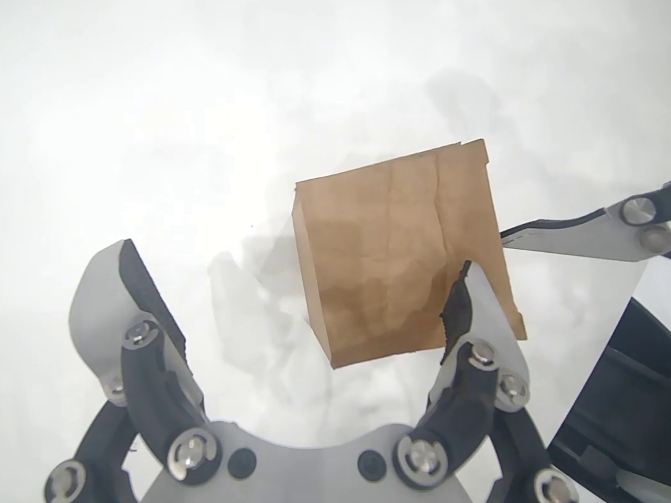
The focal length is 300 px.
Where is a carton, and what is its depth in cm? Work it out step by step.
Location: (395, 253)
Edges: (382, 162), (423, 349)
Size in the image = sqrt((423 - 382)^2 + (349 - 162)^2) = 191 px
True size: about 8.3 cm
Depth = focal length * true size / size in the image = 300 * 8.3 / 191 = 13.0 cm
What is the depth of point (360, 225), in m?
0.129
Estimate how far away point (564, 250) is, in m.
0.105
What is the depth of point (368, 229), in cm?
12.9
